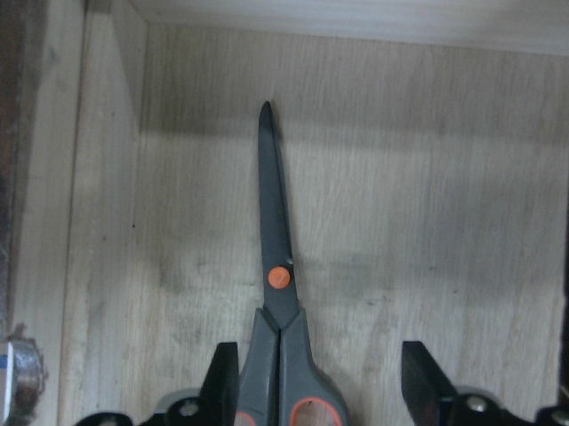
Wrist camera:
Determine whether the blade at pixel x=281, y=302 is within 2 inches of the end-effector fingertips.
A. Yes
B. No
A. Yes
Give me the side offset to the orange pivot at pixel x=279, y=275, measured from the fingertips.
Left: 1.6 centimetres
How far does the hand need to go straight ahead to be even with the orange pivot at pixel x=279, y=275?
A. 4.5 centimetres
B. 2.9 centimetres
B. 2.9 centimetres
